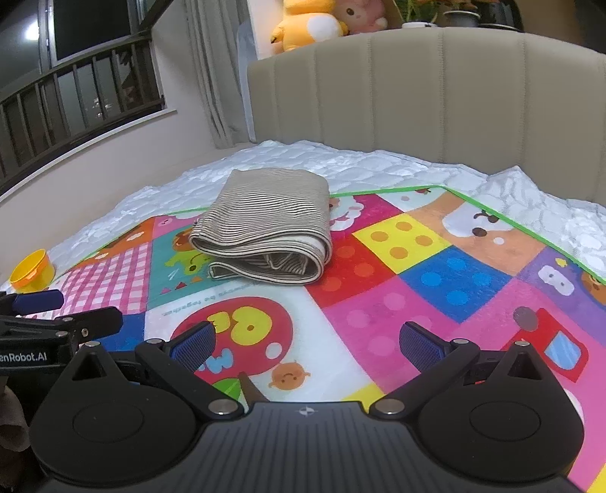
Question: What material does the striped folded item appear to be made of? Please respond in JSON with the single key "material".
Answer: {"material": "fabric"}

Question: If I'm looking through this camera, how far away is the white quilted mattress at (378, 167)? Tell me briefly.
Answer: 56.3 centimetres or so.

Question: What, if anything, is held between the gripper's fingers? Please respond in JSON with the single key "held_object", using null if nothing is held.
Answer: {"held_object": null}

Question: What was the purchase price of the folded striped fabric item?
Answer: Cannot be determined from the photo.

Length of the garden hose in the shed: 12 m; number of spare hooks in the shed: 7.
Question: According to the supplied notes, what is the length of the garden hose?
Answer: 12 m

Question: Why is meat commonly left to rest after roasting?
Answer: Resting allows the juices to redistribute, so that the meat remains moist when it is carved.

